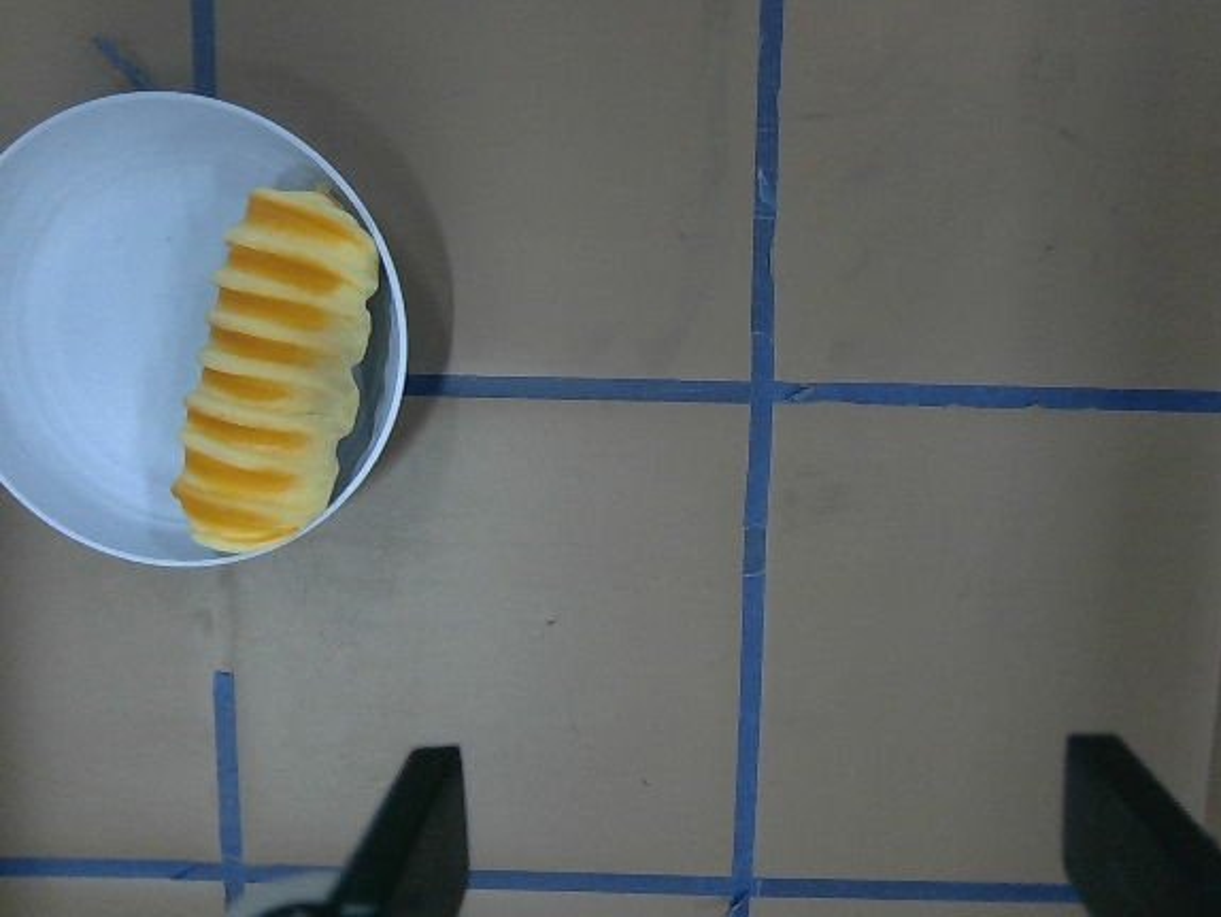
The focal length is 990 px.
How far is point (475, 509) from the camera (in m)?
0.452
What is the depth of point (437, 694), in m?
0.463
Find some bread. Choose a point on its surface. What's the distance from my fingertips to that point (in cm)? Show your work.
Where the fingertips would meet: pixel (757, 762), depth ≈ 16.0 cm
Bread: pixel (277, 396), depth ≈ 39.5 cm
Ahead = object depth - fingertip depth = 39.5 - 16.0 = 23.5 cm
Right of the fingertips ≈ -17.4 cm
Down from the fingertips ≈ -6.1 cm
Distance = sqrt(ahead^2 + right^2 + down^2) = sqrt(23.5^2 + (-17.4)^2 + (-6.1)^2) = 29.9 cm
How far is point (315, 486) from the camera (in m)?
0.408
